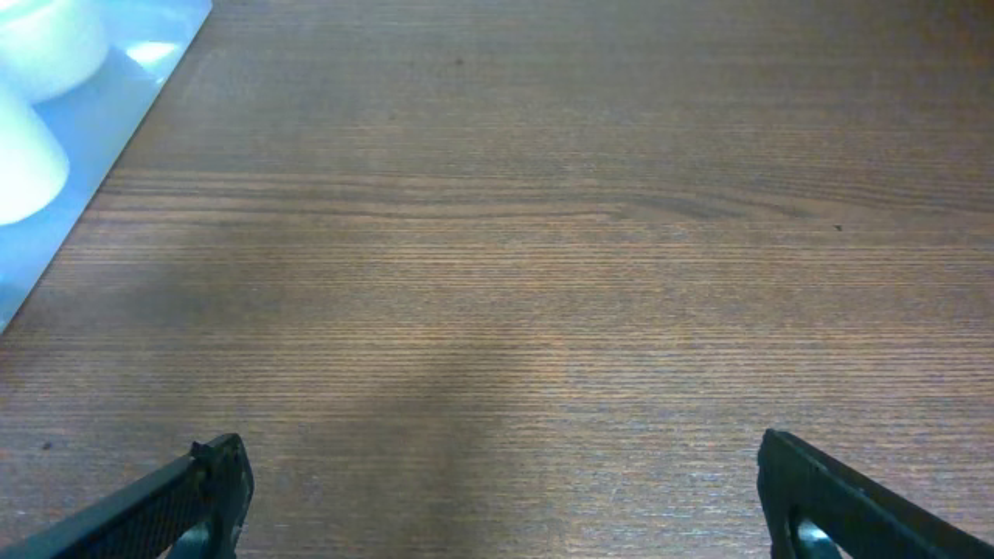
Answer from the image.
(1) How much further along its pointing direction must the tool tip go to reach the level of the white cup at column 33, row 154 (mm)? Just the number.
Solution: 161
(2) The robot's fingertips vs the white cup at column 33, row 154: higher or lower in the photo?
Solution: lower
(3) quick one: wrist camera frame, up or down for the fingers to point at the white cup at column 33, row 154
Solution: up
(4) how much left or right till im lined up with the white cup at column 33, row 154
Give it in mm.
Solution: 214 to the left
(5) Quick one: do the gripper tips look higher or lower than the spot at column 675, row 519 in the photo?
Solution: higher
